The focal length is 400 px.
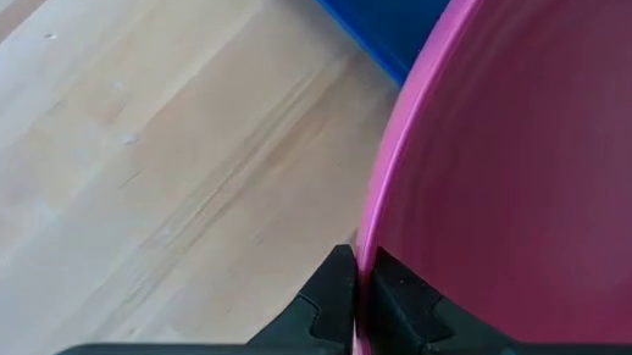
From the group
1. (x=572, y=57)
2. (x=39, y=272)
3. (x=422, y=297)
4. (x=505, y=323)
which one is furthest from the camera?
(x=39, y=272)

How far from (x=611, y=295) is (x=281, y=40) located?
21.5cm

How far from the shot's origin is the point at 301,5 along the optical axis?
25.0cm

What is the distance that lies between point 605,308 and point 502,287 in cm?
5.6

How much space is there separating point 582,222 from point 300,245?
0.151 m

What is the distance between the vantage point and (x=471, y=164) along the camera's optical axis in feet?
0.407

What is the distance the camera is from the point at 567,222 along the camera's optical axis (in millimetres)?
141

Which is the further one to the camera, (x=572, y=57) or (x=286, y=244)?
(x=286, y=244)

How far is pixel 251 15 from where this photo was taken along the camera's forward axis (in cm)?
24.6

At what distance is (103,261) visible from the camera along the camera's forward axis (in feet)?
0.761

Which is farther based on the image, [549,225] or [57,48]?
[57,48]

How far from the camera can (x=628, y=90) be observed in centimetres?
13.0

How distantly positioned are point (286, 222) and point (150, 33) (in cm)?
13.9

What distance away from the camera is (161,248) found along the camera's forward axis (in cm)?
23.6

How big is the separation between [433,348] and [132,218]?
0.219 m

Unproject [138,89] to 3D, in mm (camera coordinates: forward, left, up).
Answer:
(237, 105, 52)

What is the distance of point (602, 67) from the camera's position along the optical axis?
0.125m

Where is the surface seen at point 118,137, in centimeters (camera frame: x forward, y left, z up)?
(23.5, 11.6, 2.3)

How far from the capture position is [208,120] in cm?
24.1

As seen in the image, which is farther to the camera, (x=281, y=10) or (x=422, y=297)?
(x=281, y=10)

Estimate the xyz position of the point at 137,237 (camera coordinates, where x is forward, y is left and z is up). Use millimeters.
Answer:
(234, 106, -36)

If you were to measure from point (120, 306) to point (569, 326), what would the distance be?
0.764 feet

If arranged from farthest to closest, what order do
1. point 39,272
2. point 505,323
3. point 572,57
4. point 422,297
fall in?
point 39,272, point 505,323, point 572,57, point 422,297
